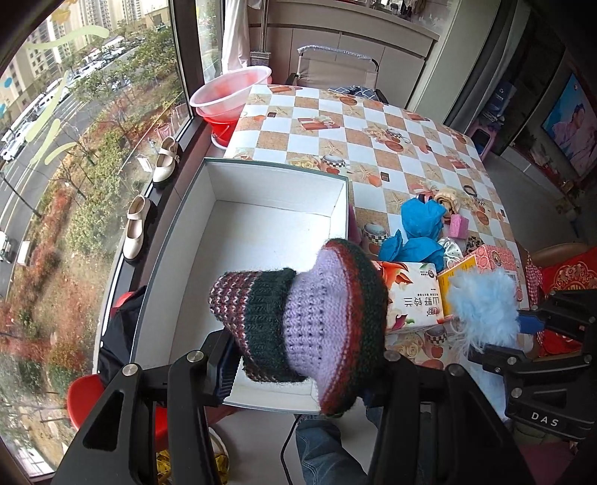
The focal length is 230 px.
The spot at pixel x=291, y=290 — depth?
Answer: 86 millimetres.
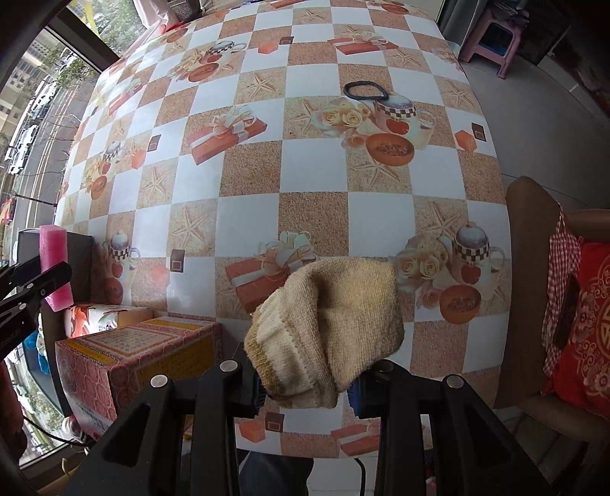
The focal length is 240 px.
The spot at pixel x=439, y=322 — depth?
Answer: 202 millimetres.
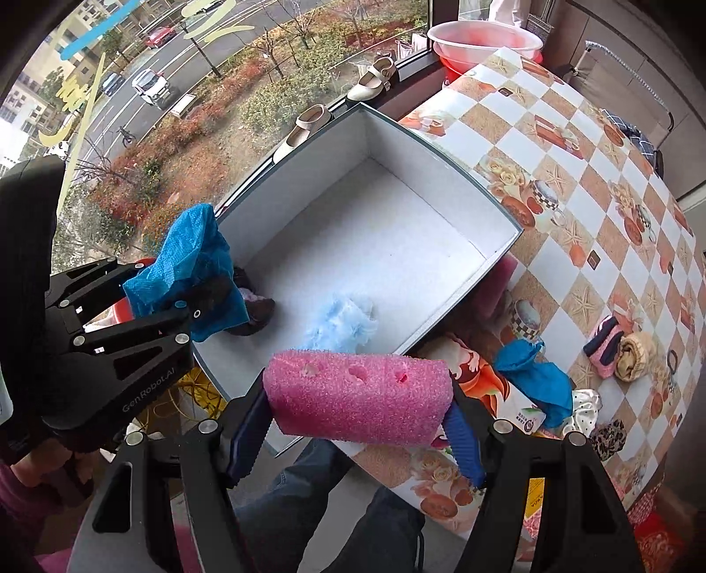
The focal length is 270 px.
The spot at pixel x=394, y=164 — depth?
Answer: 287 millimetres.
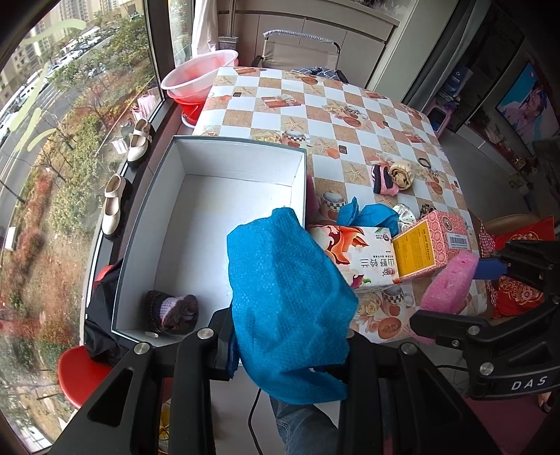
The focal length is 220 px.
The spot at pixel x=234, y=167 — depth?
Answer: 342 millimetres.
